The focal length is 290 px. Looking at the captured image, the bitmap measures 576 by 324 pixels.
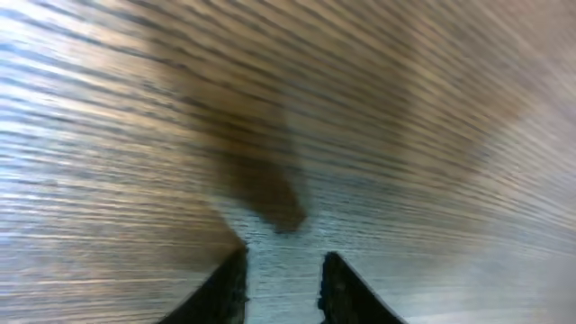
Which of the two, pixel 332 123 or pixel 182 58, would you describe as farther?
pixel 332 123

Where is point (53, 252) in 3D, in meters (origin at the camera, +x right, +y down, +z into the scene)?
(-0.058, 0.022, 0.071)

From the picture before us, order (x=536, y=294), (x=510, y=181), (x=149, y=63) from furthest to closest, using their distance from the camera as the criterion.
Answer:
(x=536, y=294) > (x=510, y=181) > (x=149, y=63)

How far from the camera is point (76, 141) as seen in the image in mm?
62

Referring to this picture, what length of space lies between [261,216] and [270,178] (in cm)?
1.4

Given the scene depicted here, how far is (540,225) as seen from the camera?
0.605ft

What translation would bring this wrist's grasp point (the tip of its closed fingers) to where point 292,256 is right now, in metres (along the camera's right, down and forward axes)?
(0.002, 0.000, 0.010)

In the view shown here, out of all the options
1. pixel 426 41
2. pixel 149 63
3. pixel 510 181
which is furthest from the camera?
pixel 510 181

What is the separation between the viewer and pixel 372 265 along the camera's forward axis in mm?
129

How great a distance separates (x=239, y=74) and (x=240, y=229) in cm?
4.7

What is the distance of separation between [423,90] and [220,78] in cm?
6.5

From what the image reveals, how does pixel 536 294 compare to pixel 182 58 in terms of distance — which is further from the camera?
pixel 536 294

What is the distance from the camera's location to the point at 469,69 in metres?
0.097

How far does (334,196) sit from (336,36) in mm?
51

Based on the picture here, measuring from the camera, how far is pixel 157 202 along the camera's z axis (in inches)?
2.99

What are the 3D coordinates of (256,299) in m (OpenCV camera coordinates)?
(-0.012, 0.051, 0.109)

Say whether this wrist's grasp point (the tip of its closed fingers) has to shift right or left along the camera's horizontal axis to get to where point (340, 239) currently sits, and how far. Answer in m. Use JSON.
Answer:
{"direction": "right", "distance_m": 0.021}

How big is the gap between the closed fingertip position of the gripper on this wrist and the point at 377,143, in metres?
0.050

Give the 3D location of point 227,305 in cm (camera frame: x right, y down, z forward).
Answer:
(-1.5, 3.4, 7.0)

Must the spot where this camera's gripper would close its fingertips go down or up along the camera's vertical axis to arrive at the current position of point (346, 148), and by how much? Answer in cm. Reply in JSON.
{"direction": "up", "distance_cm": 3.8}

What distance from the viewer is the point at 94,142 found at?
64mm

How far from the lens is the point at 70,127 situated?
6.0 cm

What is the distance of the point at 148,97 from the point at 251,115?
2.4 centimetres

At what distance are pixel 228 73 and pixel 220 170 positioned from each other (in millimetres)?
26

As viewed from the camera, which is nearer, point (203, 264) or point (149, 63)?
point (149, 63)

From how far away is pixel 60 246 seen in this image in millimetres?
71

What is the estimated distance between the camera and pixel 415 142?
0.339 ft
